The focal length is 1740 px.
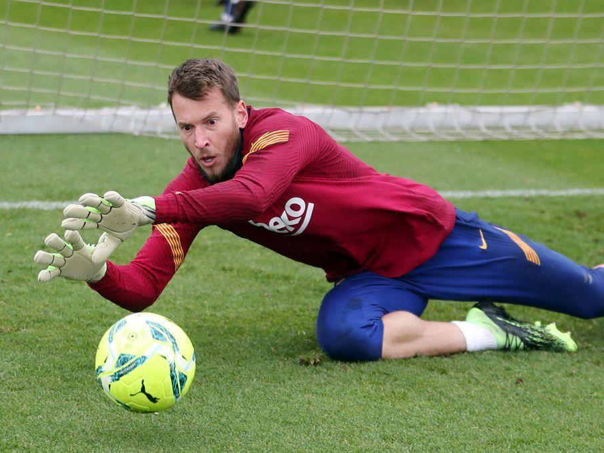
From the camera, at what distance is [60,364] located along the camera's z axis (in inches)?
261

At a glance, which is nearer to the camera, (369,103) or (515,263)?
(515,263)

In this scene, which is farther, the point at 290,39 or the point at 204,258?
the point at 290,39

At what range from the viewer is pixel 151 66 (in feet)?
51.0

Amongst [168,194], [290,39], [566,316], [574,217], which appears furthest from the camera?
[290,39]

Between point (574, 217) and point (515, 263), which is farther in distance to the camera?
point (574, 217)

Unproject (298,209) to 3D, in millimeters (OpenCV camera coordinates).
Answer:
(-14, -67, 6709)

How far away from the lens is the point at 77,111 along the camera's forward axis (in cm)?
1408

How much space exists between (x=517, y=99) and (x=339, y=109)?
3524 millimetres

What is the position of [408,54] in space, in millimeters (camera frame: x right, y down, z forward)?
(1292, -2087, 21117)

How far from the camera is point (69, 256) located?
591cm

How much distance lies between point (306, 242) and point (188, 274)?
76.7 inches

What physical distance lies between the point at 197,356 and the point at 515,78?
13.1 metres

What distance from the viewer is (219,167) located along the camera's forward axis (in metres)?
6.46

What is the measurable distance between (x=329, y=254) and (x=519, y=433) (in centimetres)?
164

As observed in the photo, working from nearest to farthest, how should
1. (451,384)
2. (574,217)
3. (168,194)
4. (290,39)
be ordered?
(168,194)
(451,384)
(574,217)
(290,39)

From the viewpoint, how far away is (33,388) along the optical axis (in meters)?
6.16

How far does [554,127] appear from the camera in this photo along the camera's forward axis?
1555 cm

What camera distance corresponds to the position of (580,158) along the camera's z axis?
14793mm

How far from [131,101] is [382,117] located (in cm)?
224

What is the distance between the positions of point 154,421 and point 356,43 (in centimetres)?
1541

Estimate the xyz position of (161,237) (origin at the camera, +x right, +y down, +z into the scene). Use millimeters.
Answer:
(-564, 43, 6995)

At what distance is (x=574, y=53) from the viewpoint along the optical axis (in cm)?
2285
